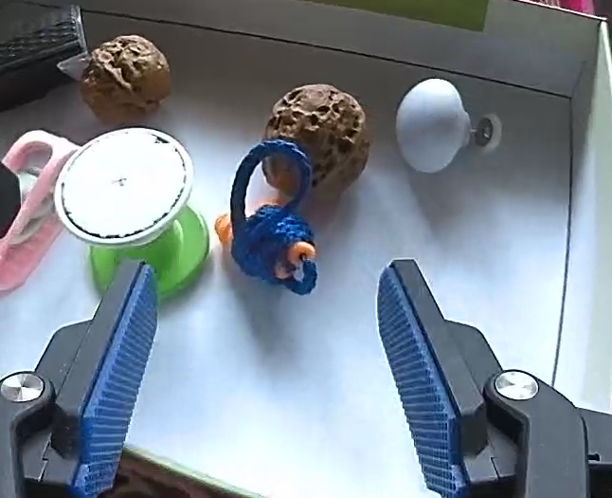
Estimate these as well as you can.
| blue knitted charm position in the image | (272, 228) |
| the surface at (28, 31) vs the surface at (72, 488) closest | The surface at (72, 488) |
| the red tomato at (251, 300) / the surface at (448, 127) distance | Not in the image |
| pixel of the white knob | (433, 111) |
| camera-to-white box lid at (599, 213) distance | 0.132 meters |
